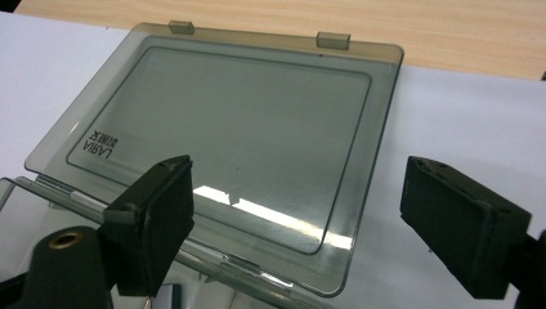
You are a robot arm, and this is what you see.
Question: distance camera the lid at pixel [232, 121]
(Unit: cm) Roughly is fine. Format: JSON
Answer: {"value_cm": 18}

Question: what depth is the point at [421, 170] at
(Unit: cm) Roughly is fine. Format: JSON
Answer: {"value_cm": 8}

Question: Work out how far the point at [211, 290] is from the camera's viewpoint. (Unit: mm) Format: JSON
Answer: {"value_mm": 151}

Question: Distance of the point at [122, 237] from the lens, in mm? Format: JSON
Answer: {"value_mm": 62}

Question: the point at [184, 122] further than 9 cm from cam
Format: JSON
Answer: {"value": true}

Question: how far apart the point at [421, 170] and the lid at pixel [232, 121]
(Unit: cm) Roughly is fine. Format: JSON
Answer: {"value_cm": 12}

